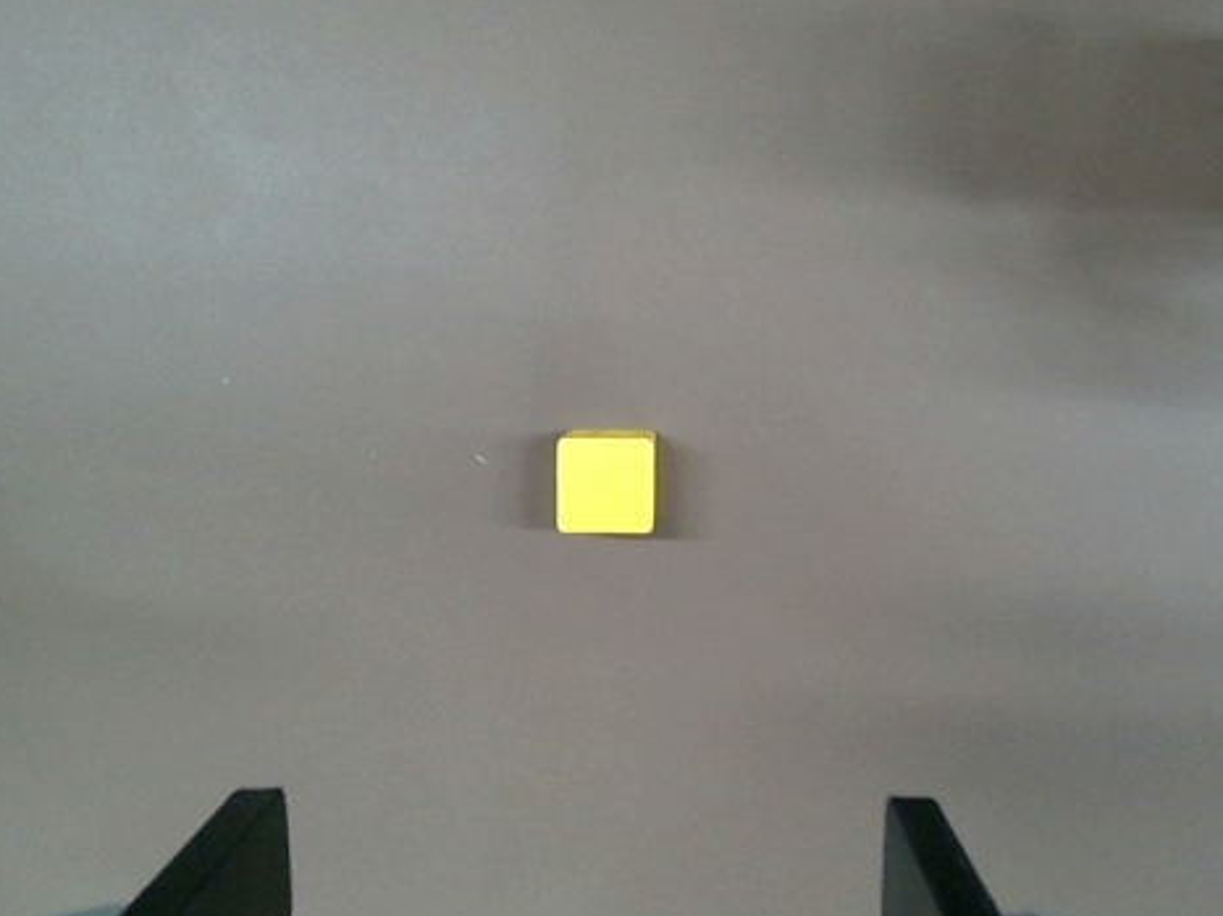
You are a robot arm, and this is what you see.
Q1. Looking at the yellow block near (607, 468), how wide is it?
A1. 2.0 inches

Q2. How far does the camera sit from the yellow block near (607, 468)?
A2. 20.5 inches

